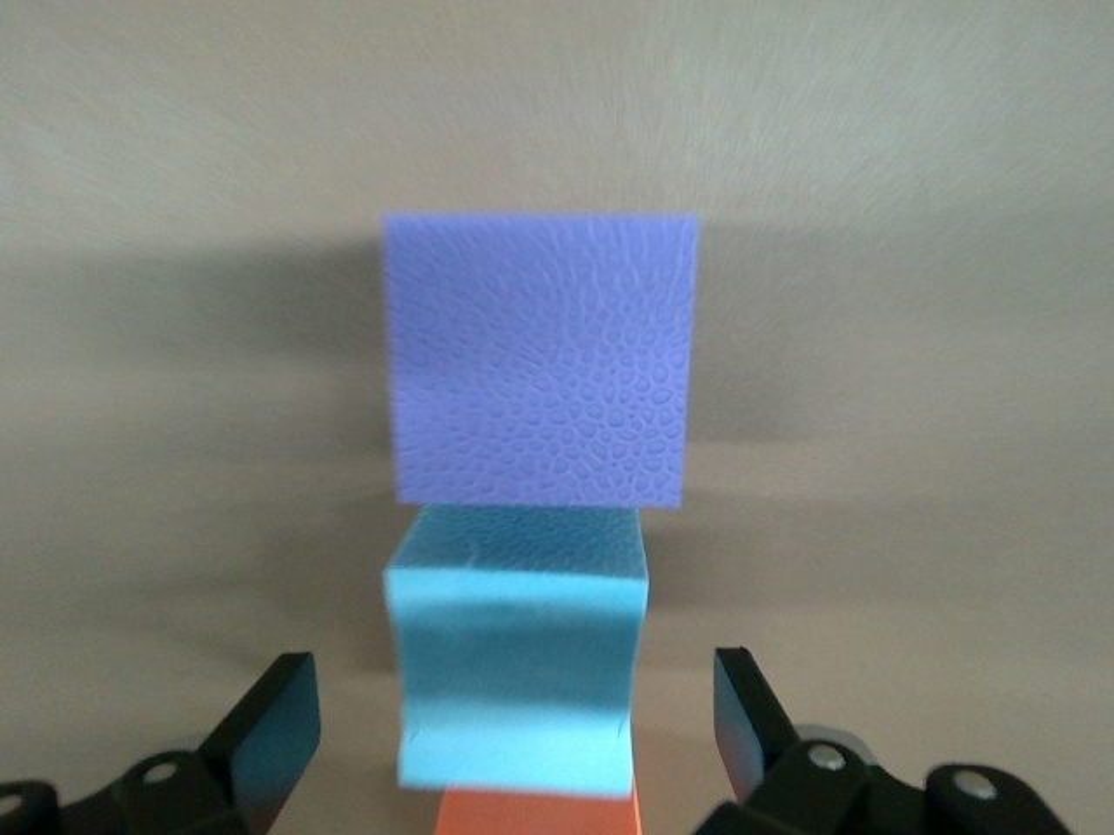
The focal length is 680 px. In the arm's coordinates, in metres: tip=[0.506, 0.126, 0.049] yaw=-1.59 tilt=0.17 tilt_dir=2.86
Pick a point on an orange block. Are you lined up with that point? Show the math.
Orange block: at (505, 808)
Spot straight below the gripper: (517, 665)
Error right in the picture ≈ -0.009 m
Error up in the picture ≈ -0.076 m
Picture right, in the arm's axes = (cos(yaw), sin(yaw)) = (cos(-1.59), sin(-1.59)) = (-0.019, -1.000)
Picture up, in the arm's axes = (-sin(yaw), cos(yaw)) = (1.000, -0.019)
Move = error right × picture right + error up × picture up = -0.009 × (-0.019, -1.000) + (-0.076) × (1.000, -0.019) = (-0.076, 0.010) m
Goal = tip + move = (0.506, 0.126) + (-0.076, 0.010) = (0.430, 0.136) m
Distance to move = √((-0.076)² + 0.010²) = 0.077 m
Lined up (within 0.02 m)? 0.077 ≥ 0.02, so no
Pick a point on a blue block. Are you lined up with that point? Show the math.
Blue block: at (516, 604)
Spot straight below the gripper: (517, 665)
Error right in the picture ≈ 0.002 m
Error up in the picture ≈ 0.027 m
Picture right, in the arm's axes = (cos(yaw), sin(yaw)) = (cos(-1.59), sin(-1.59)) = (-0.019, -1.000)
Picture up, in the arm's axes = (-sin(yaw), cos(yaw)) = (1.000, -0.019)
Move = error right × picture right + error up × picture up = 0.002 × (-0.019, -1.000) + 0.027 × (1.000, -0.019) = (0.027, -0.003) m
Goal = tip + move = (0.506, 0.126) + (0.027, -0.003) = (0.533, 0.123) m
Distance to move = √(0.027² + (-0.003)²) = 0.027 m
Lined up (within 0.02 m)? 0.027 ≥ 0.02, so no
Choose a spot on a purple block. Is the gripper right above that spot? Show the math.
Purple block: at (540, 329)
Spot straight below the gripper: (517, 665)
Error right in the picture ≈ 0.008 m
Error up in the picture ≈ 0.082 m
Picture right, in the arm's axes = (cos(yaw), sin(yaw)) = (cos(-1.59), sin(-1.59)) = (-0.019, -1.000)
Picture up, in the arm's axes = (-sin(yaw), cos(yaw)) = (1.000, -0.019)
Move = error right × picture right + error up × picture up = 0.008 × (-0.019, -1.000) + 0.082 × (1.000, -0.019) = (0.082, -0.010) m
Goal = tip + move = (0.506, 0.126) + (0.082, -0.010) = (0.588, 0.116) m
Distance to move = √(0.082² + (-0.010)²) = 0.083 m
Lined up (within 0.02 m)? 0.083 ≥ 0.02, so no
